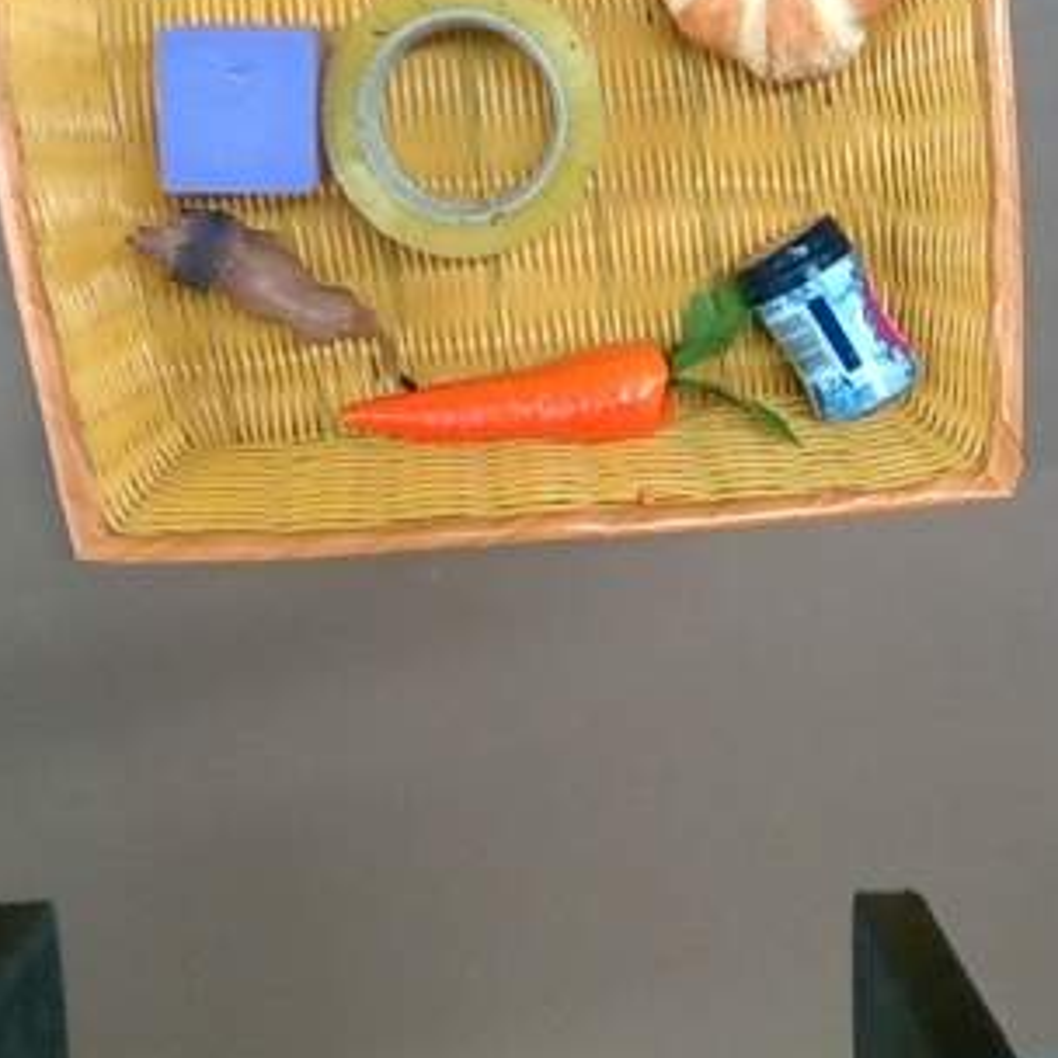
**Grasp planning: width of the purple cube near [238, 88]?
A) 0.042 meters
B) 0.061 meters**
B

